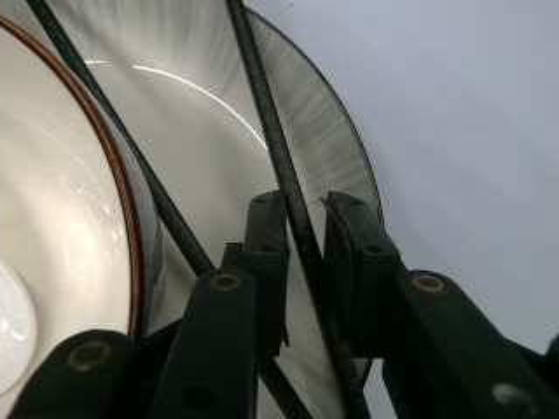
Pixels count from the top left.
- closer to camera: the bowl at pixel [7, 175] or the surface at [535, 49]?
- The bowl at pixel [7, 175].
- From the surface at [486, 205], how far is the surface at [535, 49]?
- About 68 mm.
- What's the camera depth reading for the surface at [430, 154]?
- About 146 mm.
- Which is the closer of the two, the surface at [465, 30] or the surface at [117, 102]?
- The surface at [117, 102].
